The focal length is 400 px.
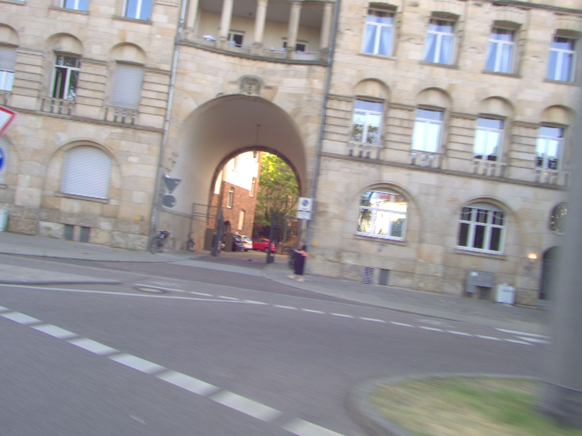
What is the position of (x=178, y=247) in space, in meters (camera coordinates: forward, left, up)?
(23.08, 6.52, -1.64)

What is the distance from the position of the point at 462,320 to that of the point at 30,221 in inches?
722

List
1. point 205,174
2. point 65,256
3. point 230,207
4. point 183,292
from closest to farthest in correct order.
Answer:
point 183,292, point 65,256, point 205,174, point 230,207

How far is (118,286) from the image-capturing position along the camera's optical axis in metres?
8.41

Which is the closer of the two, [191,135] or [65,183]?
[65,183]

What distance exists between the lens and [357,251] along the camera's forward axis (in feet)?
61.7

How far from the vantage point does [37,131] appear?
1856cm

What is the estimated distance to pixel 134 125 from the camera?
18.7 meters

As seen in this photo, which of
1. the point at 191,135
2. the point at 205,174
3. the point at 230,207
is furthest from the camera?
the point at 230,207

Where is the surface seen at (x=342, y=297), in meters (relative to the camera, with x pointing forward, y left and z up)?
(12.40, -1.60, -2.39)

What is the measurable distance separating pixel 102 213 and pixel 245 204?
95.7ft

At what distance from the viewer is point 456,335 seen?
29.3 ft

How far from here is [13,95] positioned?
18602mm

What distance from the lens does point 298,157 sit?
26.6 m

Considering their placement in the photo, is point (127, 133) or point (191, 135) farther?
point (191, 135)

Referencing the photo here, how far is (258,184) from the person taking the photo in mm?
52668

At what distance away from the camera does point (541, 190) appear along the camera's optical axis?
18.9 metres

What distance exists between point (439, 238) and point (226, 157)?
17.5 m

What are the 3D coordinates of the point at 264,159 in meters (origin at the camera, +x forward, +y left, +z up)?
(55.64, 3.69, 7.68)

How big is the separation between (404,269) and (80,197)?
15.4 meters

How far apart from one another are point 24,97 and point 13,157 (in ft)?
8.82

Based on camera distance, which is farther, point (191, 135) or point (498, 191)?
point (191, 135)

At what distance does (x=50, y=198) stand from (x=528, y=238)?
22.3m
